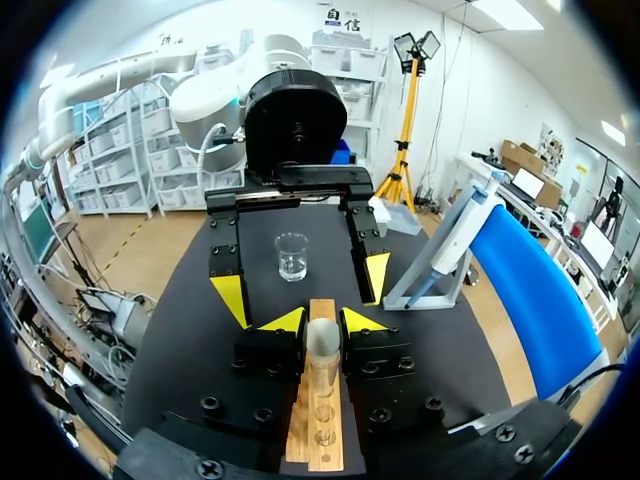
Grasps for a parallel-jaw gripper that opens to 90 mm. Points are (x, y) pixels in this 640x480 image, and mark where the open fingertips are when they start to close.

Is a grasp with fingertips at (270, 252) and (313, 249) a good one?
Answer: Yes

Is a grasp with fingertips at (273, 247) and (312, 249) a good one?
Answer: Yes

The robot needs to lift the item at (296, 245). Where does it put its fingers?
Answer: [[271, 255], [312, 253]]

